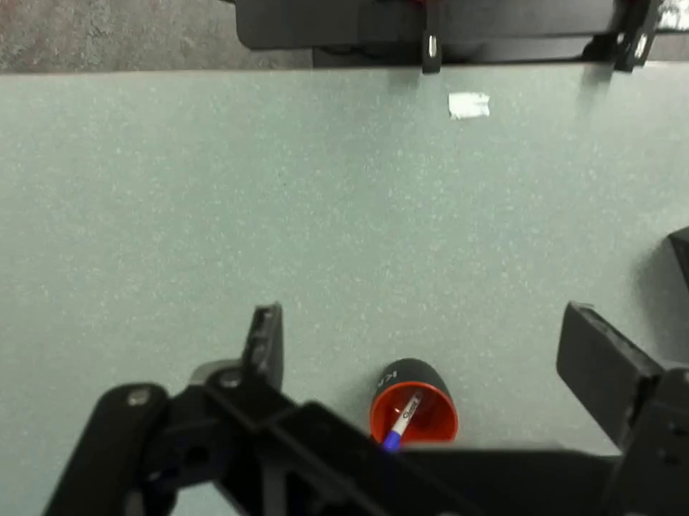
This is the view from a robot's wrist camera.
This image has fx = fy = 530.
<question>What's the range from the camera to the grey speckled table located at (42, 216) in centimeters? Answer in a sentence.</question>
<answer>It's about 64.2 centimetres away.</answer>
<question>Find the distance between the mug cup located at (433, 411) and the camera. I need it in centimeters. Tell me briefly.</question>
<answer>Around 61.1 centimetres.</answer>
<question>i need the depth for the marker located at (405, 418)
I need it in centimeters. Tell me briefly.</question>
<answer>Estimated at 58.7 centimetres.</answer>
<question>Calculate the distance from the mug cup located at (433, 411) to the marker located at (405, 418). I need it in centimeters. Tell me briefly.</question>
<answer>Around 4.3 centimetres.</answer>
